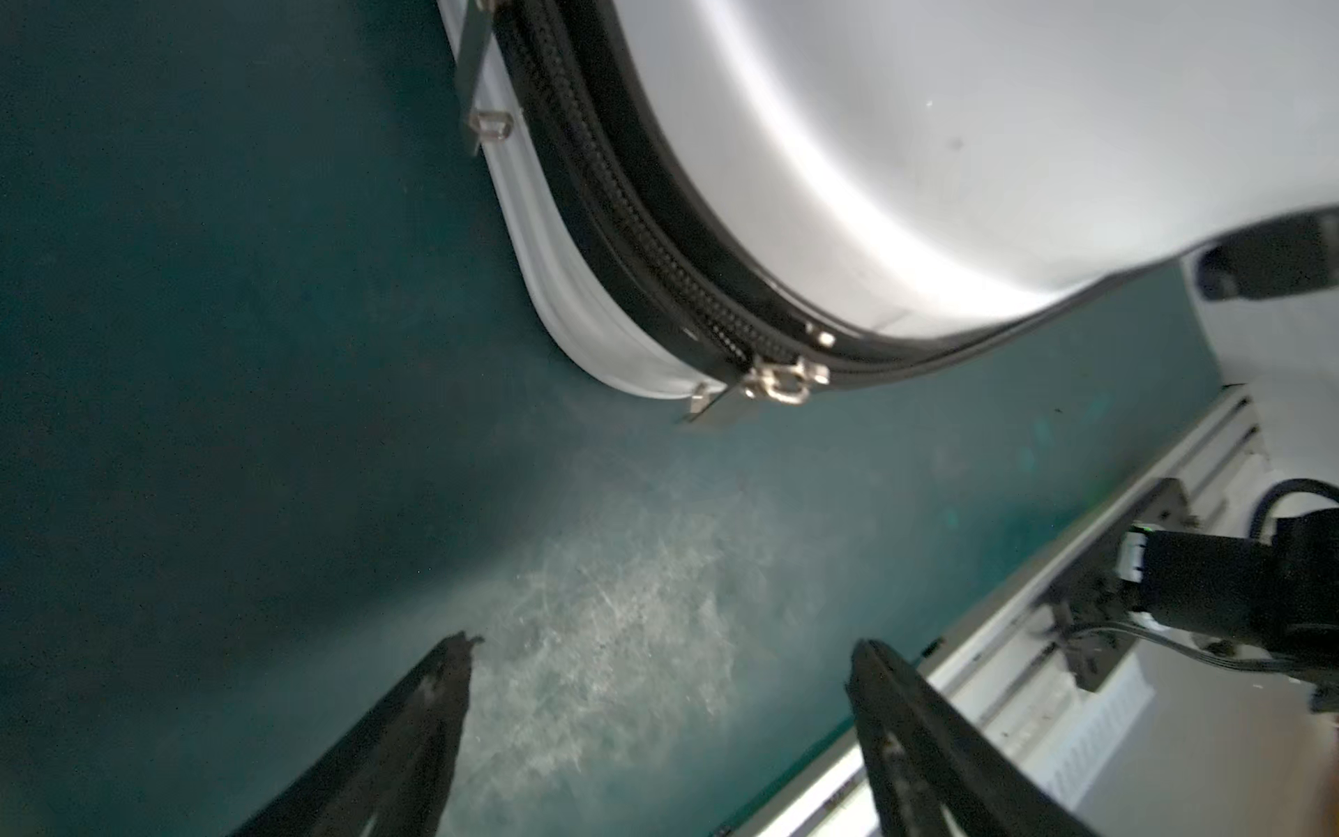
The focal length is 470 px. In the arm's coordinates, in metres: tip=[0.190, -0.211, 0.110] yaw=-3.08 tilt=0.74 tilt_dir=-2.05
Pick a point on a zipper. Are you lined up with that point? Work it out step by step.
Zipper: at (652, 239)
Going straight down, the gripper lands at: (558, 585)
Gap right in the image ≈ -0.011 m (measured parallel to the ground, though from here the point appears right of the landing spot)
Gap up in the image ≈ 0.079 m
Image right, in the arm's axes = (cos(yaw), sin(yaw)) = (cos(-3.08), sin(-3.08)) = (-0.998, -0.062)
Image up, in the arm's axes = (-sin(yaw), cos(yaw)) = (0.062, -0.998)
Move = gap right × image right + gap up × image up = -0.011 × (-0.998, -0.062) + 0.079 × (0.062, -0.998) = (0.016, -0.078) m
Goal = tip + move = (0.190, -0.211) + (0.016, -0.078) = (0.206, -0.289) m
Length of the move = √(0.016² + (-0.078)²) = 0.080 m
Lined up (within 0.02 m)? 0.080 ≥ 0.02, so no
